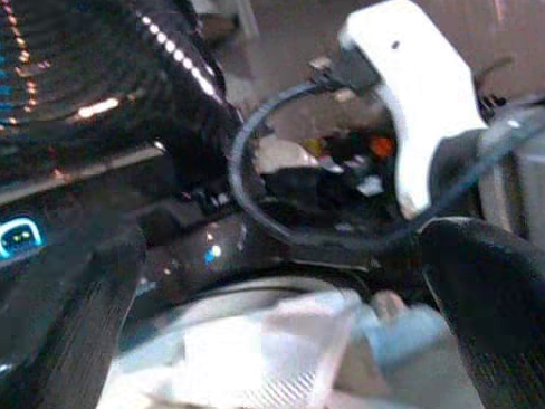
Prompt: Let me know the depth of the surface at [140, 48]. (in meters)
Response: Around 0.502 meters

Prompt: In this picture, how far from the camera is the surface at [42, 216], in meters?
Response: Around 0.473 meters

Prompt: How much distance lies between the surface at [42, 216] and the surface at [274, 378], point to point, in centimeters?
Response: Around 35.3 centimeters

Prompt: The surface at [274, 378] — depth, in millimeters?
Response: Around 232 millimeters

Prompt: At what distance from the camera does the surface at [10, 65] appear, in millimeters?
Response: Around 433 millimeters

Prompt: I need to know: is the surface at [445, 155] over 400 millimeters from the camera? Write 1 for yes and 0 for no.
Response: 0

